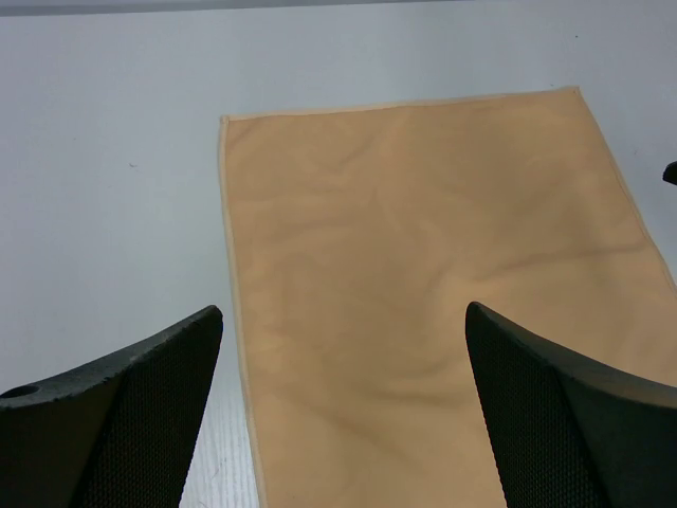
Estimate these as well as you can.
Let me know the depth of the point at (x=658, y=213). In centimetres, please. approx. 50.4 cm
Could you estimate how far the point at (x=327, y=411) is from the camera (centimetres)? approx. 38.6 cm
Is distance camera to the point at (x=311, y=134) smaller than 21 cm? no
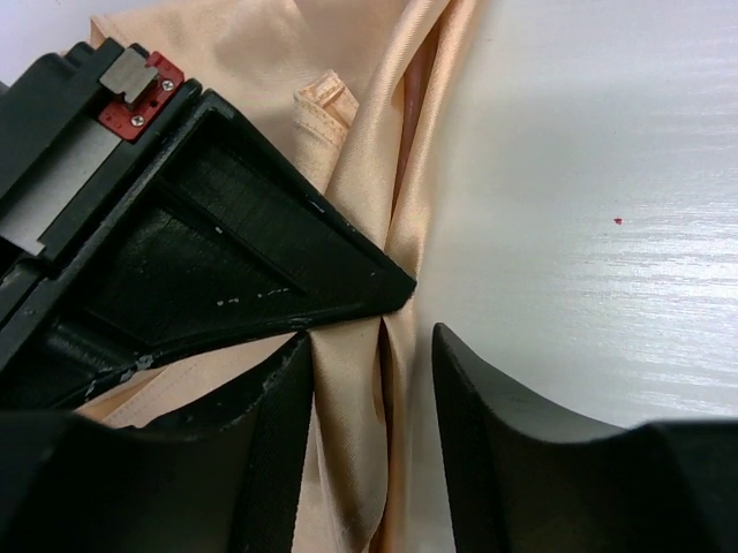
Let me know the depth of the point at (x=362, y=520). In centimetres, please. approx. 14.2 cm
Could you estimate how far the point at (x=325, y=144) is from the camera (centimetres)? approx. 15.5 cm
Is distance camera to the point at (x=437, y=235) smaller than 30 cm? yes
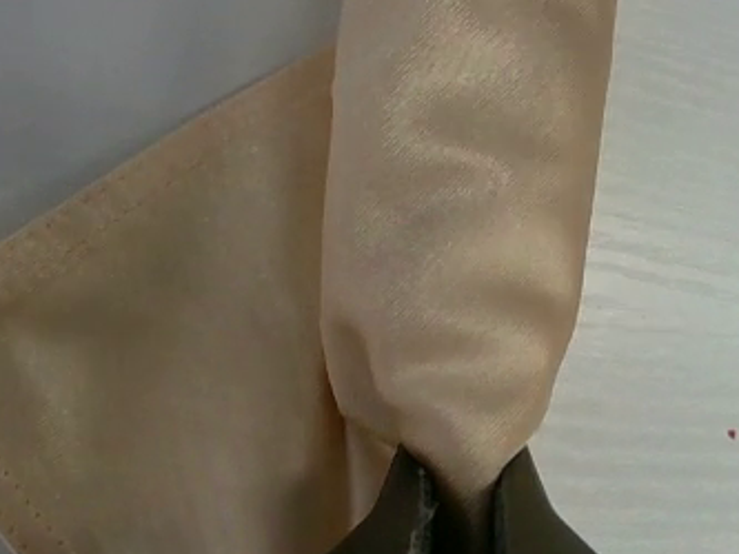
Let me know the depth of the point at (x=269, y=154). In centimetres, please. approx. 15.5 cm
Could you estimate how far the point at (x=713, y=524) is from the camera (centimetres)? approx. 17.1 cm
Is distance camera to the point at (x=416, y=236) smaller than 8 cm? no
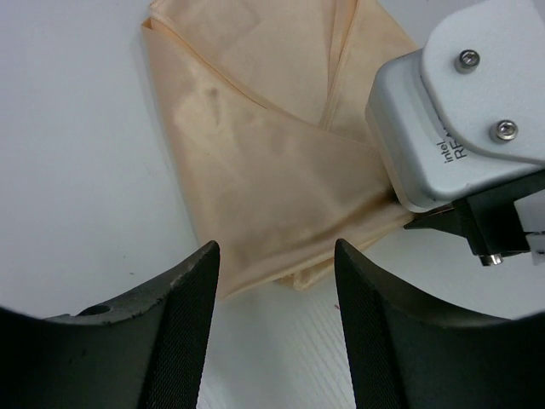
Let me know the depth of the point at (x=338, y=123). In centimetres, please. approx. 27.5 cm
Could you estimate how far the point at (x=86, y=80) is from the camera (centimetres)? approx. 26.8 cm
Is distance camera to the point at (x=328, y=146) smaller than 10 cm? no
